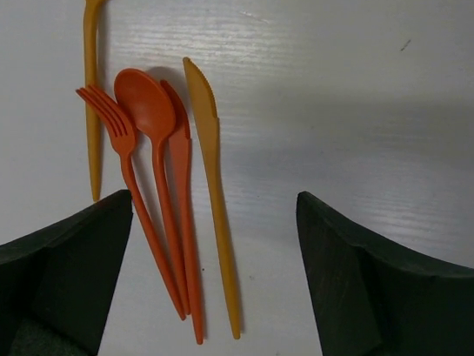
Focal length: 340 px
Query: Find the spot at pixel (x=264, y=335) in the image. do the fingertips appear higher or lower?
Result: Higher
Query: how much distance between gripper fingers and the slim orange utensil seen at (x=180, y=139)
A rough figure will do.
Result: About 7cm
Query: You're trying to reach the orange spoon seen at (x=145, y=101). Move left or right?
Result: Left
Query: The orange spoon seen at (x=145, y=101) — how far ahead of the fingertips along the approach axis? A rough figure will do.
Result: About 7cm
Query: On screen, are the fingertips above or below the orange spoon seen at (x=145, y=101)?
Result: Below
